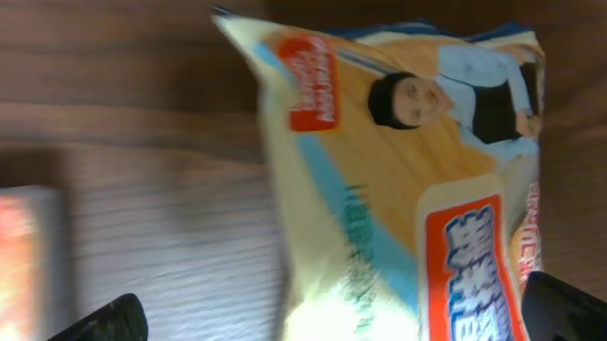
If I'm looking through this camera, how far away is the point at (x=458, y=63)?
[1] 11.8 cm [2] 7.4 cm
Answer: 1
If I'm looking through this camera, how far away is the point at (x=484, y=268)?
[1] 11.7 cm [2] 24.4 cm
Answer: 1
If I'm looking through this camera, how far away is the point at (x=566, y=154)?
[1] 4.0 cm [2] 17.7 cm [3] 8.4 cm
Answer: 2
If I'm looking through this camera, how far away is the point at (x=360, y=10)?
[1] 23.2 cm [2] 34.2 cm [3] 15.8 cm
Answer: 3
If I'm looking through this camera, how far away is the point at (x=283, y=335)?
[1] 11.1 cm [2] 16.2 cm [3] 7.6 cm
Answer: 2
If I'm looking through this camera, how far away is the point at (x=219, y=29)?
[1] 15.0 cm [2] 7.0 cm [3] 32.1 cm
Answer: 1
